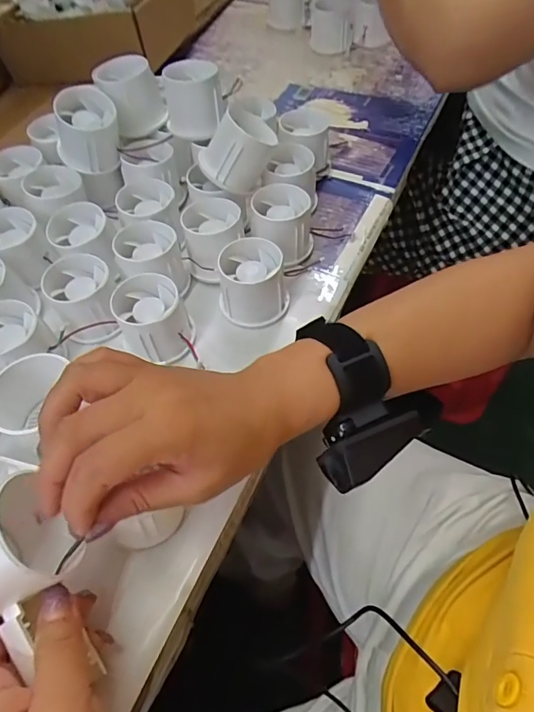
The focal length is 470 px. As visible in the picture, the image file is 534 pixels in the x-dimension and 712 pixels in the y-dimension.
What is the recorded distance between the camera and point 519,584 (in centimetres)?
21.2

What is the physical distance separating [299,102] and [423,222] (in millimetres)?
257

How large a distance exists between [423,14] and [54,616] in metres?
0.53

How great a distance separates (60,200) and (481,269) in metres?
0.35

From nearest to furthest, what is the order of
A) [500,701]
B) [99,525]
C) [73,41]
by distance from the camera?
[500,701], [99,525], [73,41]

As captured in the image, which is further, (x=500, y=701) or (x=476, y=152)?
(x=476, y=152)

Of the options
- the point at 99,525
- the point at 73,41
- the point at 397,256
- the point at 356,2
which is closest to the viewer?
the point at 99,525

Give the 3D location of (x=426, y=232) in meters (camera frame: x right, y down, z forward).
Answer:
(0.242, -0.188, 0.710)

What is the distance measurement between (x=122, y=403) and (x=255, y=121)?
30.1 cm

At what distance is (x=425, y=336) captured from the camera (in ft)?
1.02

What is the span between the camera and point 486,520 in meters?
0.42

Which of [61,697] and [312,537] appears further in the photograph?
[312,537]

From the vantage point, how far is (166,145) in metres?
0.45

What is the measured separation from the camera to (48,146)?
457 millimetres

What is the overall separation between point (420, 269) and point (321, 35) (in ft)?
1.20

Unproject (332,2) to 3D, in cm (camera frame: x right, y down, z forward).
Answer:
(9.3, -50.1, 66.2)

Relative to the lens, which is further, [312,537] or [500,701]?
[312,537]

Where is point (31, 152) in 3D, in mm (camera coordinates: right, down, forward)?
(-230, -198, 455)

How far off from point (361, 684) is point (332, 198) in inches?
17.04

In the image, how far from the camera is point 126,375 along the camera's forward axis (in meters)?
0.24

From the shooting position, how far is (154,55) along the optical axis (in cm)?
75.5

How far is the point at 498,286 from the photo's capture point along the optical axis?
293 mm

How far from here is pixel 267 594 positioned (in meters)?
0.87
